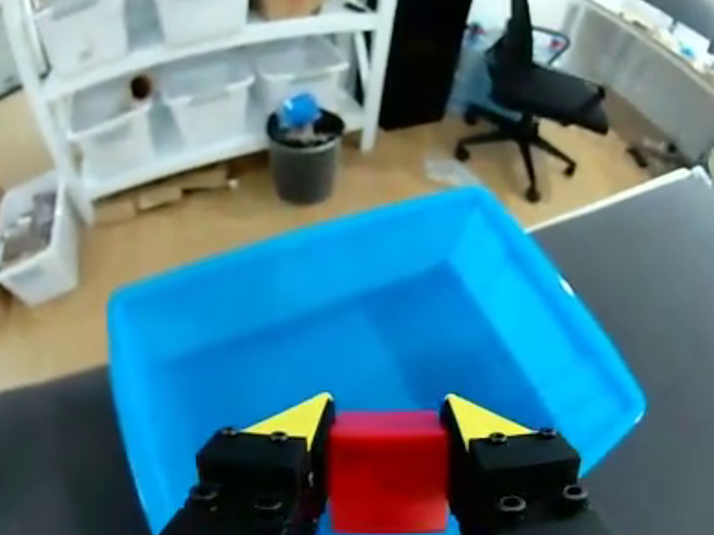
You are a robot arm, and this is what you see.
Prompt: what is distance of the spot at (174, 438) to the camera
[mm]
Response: roughly 171 millimeters

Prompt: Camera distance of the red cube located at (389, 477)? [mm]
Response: roughly 94 millimeters

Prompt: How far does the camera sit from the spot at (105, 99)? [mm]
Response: roughly 986 millimeters

